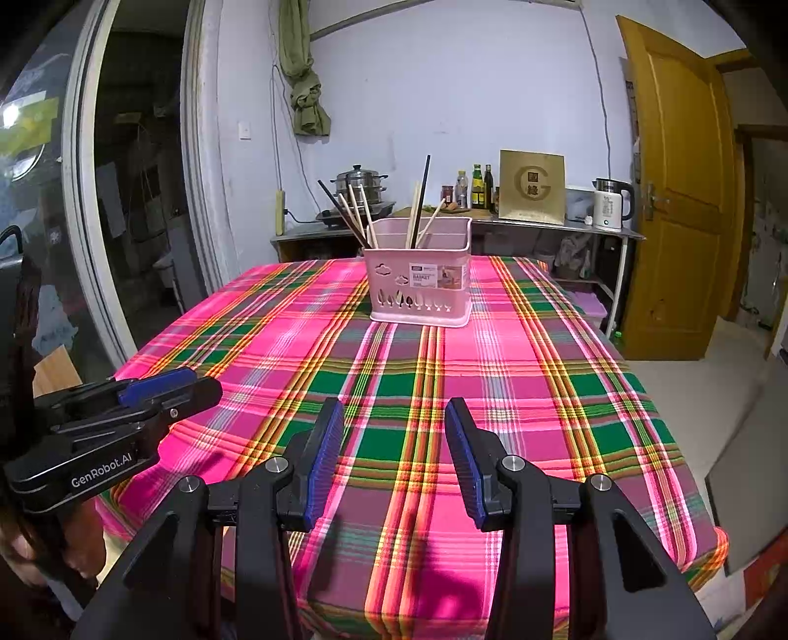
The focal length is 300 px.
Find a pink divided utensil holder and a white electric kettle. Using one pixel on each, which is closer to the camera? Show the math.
Pink divided utensil holder: pixel (422, 285), depth ~ 40.6 cm
White electric kettle: pixel (608, 201), depth ~ 97.2 cm
Compare the depths: 40.6 < 97.2
Closer: pink divided utensil holder
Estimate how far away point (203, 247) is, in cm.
121.2
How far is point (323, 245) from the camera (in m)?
1.568
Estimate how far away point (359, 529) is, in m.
0.173
